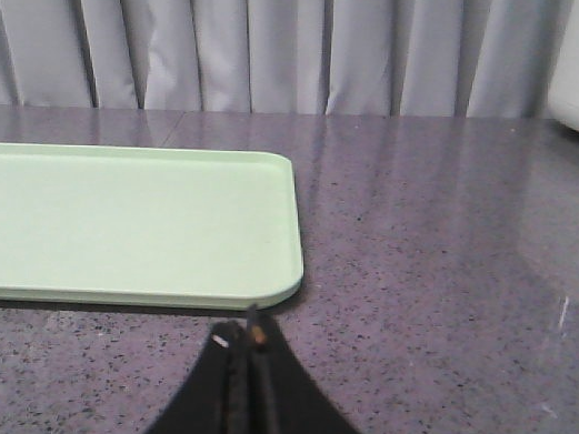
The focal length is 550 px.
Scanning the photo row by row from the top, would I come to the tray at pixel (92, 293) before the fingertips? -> Yes.
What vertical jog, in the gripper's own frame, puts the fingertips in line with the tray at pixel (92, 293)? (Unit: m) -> It's 0.073 m down.
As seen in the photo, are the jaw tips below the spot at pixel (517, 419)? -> No.
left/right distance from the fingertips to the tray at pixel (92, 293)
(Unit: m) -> 0.080 m to the left, more or less.
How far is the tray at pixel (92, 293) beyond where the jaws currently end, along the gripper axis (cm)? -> Around 16.1 cm forward.
